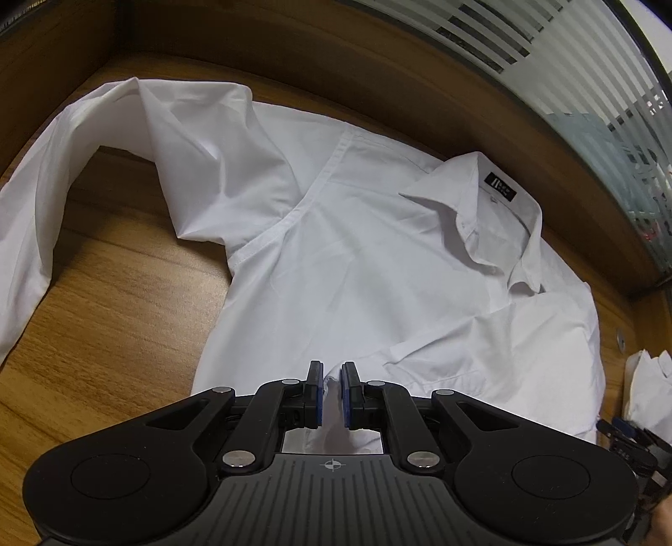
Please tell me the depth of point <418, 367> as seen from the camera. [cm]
Approximately 24.4 centimeters.
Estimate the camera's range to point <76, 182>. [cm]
That's 20.0 centimeters.
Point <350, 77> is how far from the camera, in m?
The depth is 0.331 meters.
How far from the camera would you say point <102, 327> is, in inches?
I'd estimate 7.1 inches.
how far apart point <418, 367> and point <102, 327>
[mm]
Best guess: 247 millimeters.
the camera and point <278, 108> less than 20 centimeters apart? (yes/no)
no
